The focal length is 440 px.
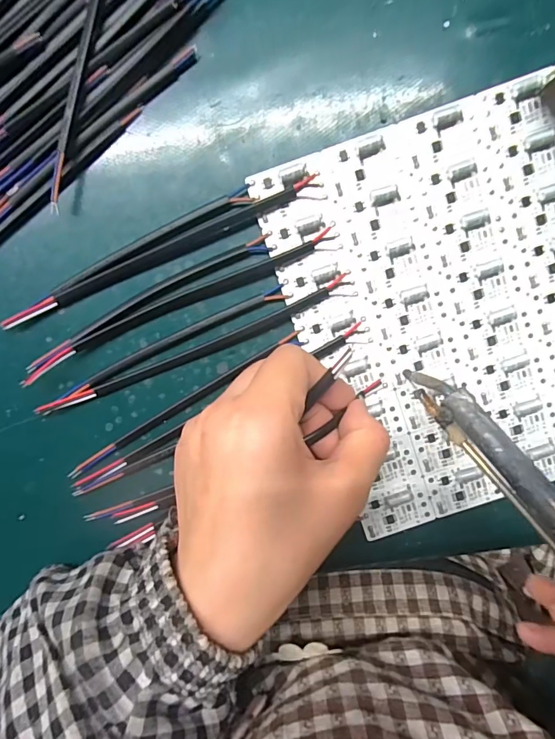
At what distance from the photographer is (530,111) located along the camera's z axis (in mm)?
217

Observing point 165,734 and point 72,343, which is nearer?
point 165,734

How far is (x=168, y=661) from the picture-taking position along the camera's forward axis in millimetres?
171

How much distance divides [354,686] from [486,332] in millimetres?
186

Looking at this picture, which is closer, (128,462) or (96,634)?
(96,634)

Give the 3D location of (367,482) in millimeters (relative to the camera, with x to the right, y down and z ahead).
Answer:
(39, 49, 189)

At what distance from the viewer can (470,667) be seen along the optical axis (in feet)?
0.840

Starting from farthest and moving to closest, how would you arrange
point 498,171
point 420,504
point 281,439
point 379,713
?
point 420,504
point 498,171
point 379,713
point 281,439

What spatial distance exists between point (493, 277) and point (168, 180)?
0.175m

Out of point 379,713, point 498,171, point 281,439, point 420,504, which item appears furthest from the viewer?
point 420,504

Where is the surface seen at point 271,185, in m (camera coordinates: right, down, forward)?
(-0.003, -0.092, 0.221)

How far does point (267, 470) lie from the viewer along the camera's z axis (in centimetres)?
16.9

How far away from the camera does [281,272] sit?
0.228 metres

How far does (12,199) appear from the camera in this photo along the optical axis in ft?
0.721

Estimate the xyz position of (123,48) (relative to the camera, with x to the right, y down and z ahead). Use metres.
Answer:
(-0.073, -0.153, 0.210)

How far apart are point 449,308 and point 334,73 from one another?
0.131 metres

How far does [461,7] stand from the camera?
212mm

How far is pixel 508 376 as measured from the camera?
0.236 meters

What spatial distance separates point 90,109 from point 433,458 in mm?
251

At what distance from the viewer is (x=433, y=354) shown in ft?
0.771

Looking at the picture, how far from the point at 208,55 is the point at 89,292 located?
0.429ft

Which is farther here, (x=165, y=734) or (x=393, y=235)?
(x=393, y=235)

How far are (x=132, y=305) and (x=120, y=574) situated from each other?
132 millimetres
